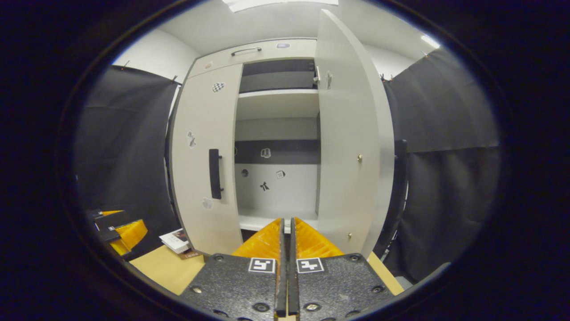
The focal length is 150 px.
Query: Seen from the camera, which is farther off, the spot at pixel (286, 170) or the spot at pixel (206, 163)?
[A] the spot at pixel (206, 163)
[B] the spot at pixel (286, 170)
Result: B
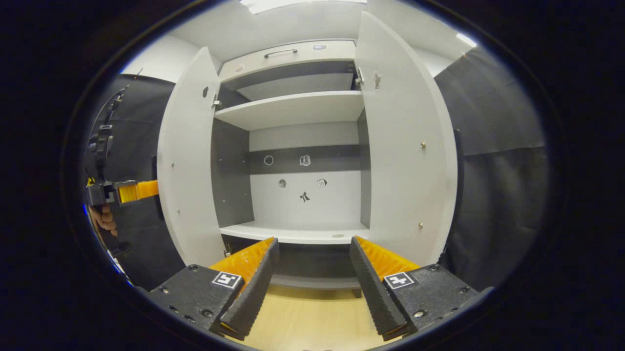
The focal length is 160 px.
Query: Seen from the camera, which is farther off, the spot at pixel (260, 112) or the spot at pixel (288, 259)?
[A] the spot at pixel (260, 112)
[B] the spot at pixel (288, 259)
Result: B
